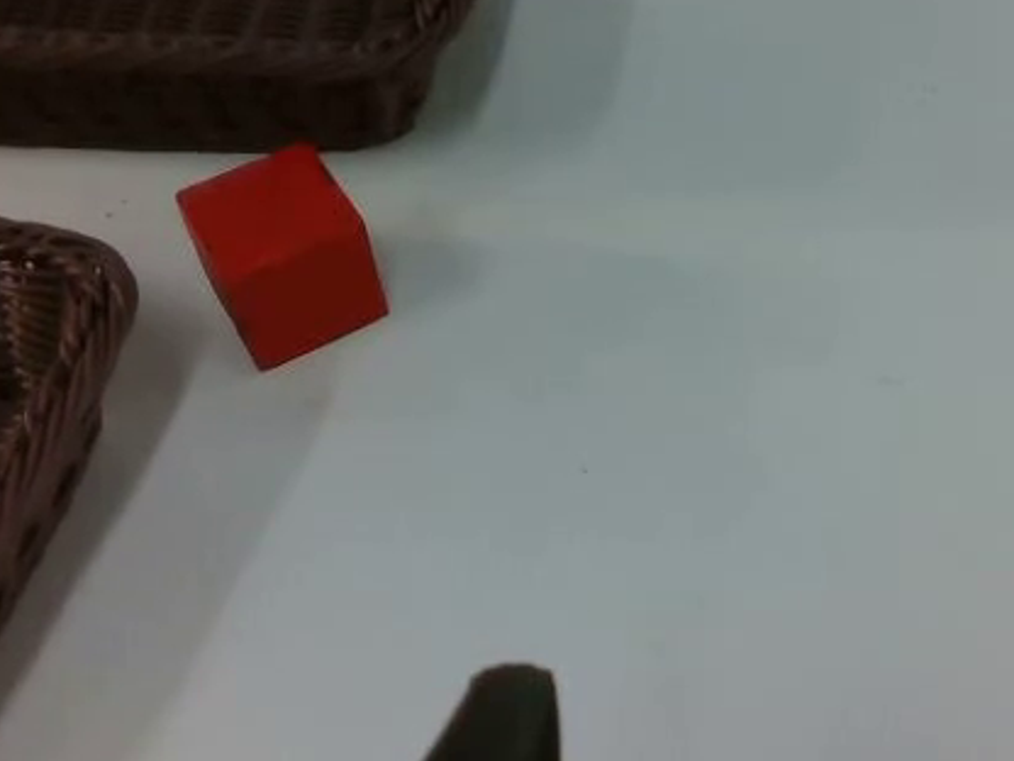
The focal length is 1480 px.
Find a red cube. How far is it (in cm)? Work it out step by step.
Pixel: (281, 242)
Endpoints: (248, 165), (327, 340)
Span in pixels = √((327 − 248)² + (340 − 165)²) = 192 px
True span ≈ 6.5 cm
Depth = focal length × true span / span in pixels = 1480 × 6.5 / 192 = 50.1 cm
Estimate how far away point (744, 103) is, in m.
0.59
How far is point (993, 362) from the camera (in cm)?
49.4
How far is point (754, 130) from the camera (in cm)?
57.7
